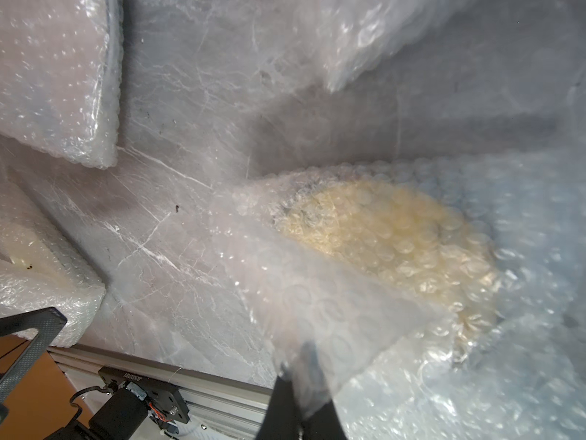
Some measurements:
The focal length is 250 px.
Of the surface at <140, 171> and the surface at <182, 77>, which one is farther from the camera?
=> surface at <140, 171>
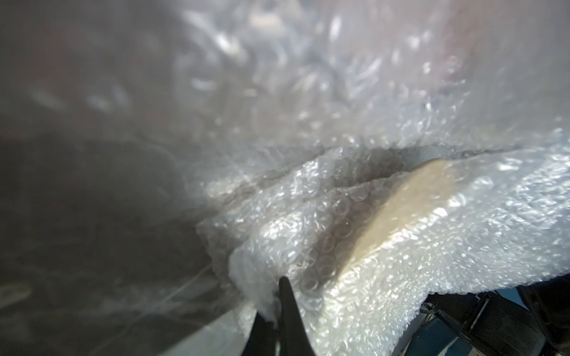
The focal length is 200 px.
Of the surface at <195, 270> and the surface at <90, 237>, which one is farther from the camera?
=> surface at <195, 270>
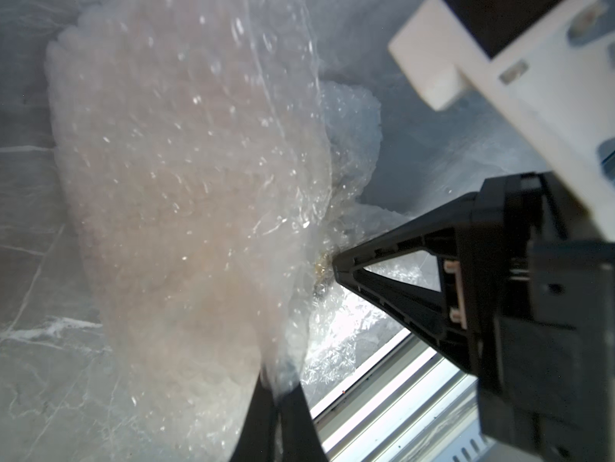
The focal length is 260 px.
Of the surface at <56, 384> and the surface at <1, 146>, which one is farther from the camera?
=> surface at <56, 384>
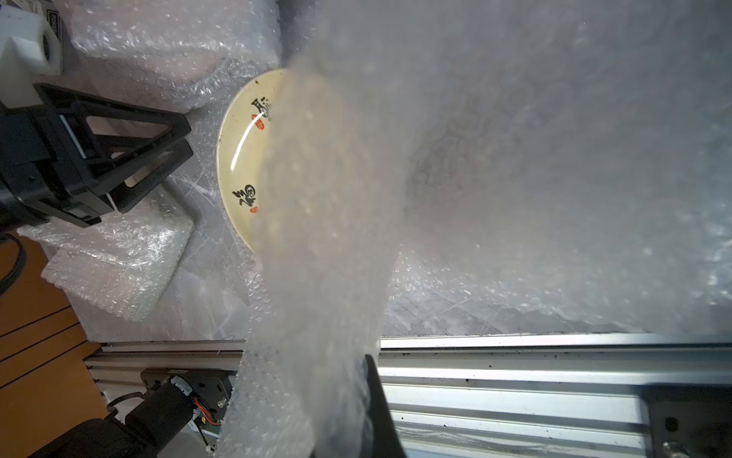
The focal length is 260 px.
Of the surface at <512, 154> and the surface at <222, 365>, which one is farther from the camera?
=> surface at <222, 365>
